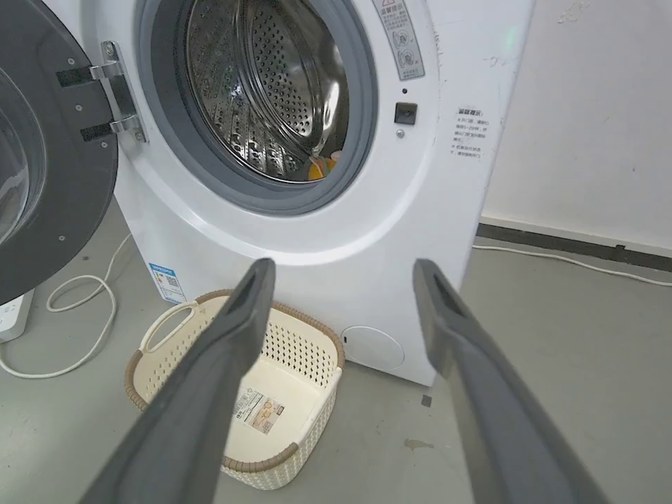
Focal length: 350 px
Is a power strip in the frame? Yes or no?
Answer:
yes
